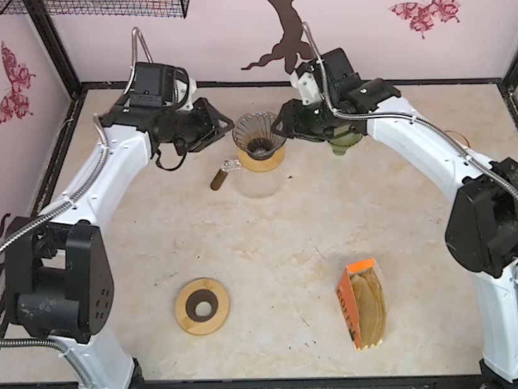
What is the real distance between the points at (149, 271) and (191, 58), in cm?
56.0
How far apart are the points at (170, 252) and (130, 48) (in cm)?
44.2
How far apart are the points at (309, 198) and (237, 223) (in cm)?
16.7
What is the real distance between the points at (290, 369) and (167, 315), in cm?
24.2
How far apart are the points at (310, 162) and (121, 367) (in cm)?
58.6
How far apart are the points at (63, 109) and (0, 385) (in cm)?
66.6
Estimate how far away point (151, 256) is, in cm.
93.2
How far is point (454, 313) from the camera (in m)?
0.862
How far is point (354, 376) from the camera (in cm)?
79.5
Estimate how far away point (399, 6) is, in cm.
112.0
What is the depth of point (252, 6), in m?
1.105
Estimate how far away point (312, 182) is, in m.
1.040
